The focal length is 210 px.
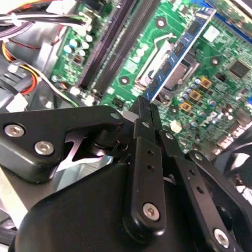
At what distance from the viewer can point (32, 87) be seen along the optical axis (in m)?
0.234

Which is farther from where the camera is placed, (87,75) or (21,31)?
(87,75)

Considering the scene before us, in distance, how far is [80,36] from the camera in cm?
22.3

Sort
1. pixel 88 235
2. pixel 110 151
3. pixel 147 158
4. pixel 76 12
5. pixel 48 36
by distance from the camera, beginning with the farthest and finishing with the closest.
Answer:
pixel 48 36
pixel 76 12
pixel 110 151
pixel 147 158
pixel 88 235

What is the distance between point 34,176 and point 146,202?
1.54 inches

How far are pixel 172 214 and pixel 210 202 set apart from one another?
1.7 cm

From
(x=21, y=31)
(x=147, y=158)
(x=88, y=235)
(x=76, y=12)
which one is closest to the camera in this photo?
(x=88, y=235)

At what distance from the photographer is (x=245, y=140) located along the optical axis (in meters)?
0.224

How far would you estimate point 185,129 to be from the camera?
28.3cm

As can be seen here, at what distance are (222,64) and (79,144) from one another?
0.203m

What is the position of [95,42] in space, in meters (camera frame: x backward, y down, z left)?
(-0.224, -0.091, 0.033)

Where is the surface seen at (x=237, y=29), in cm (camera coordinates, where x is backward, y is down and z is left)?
(-20.4, -9.7, -11.3)

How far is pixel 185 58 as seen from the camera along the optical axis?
22.7 cm

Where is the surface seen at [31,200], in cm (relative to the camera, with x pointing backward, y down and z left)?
(-6.9, 2.4, 3.1)

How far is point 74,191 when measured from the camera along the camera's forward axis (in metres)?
0.068

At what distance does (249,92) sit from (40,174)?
0.261 m

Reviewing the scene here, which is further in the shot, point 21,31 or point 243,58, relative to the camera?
point 243,58

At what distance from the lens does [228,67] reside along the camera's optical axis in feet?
0.772

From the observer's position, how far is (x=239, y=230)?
89mm

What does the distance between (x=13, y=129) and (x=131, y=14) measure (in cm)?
18.4

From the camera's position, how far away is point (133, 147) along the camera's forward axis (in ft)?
0.325

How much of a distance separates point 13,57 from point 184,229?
23.8cm

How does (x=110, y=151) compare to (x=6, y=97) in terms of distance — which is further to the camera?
(x=6, y=97)
